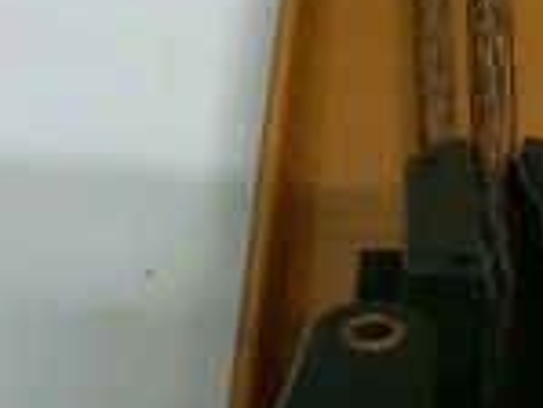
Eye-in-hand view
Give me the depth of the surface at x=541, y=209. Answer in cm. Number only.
8.4
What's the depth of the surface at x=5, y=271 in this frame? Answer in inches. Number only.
5.3
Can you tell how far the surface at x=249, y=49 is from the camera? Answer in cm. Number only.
15.7
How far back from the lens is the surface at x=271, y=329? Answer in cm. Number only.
12.1
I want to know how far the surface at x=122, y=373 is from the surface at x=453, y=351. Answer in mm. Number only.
66
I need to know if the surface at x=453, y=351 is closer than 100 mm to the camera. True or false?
true
